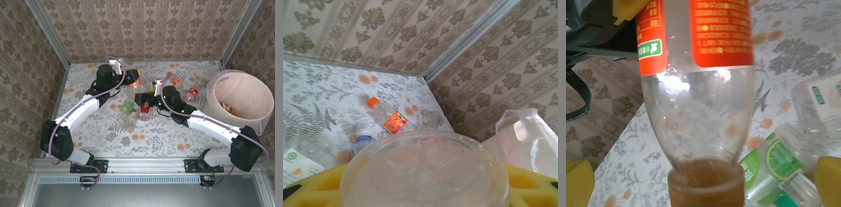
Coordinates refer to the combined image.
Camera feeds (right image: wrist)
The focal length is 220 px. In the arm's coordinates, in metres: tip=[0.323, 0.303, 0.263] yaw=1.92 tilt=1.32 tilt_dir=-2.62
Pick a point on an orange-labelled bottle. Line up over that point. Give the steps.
Orange-labelled bottle: pixel (714, 32)
Going straight down, the gripper lands at: (721, 180)
Error right in the image ≈ 0.029 m (measured parallel to the ground, though from here the point appears left of the landing spot)
Error up in the image ≈ 0.034 m
Image right, in the arm's axes = (cos(yaw), sin(yaw)) = (cos(1.92), sin(1.92)) = (-0.342, 0.940)
Image up, in the arm's axes = (-sin(yaw), cos(yaw)) = (-0.940, -0.342)
Move = error right * image right + error up * image up = 0.029 * (-0.342, 0.940) + 0.034 * (-0.940, -0.342) = (-0.042, 0.016) m
New position = tip + move = (0.323, 0.303) + (-0.042, 0.016) = (0.281, 0.319) m
Distance to move = sqrt((-0.042)^2 + 0.016^2) = 0.045 m
Lined up before the move (within 0.02 m)? 0.045 >= 0.02, so no
